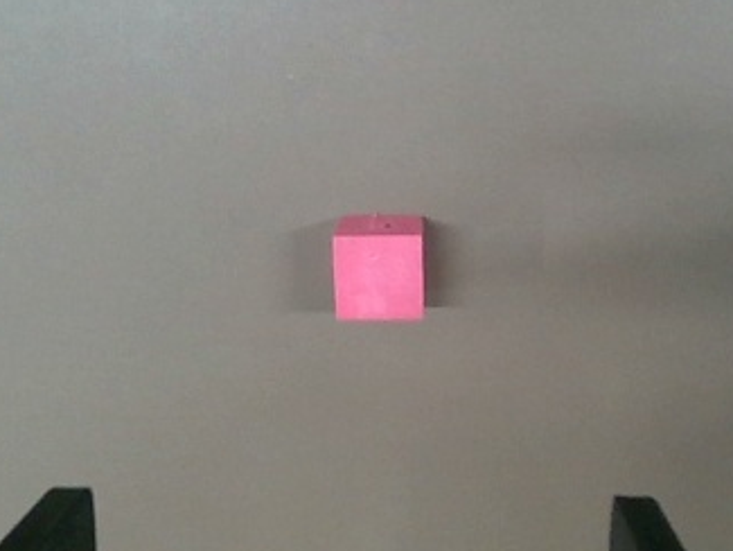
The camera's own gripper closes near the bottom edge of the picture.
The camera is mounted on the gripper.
**Question:** What is the remaining forward travel for the fingers to reach the pinkish-red block at [380, 272]?
**Answer:** 427 millimetres

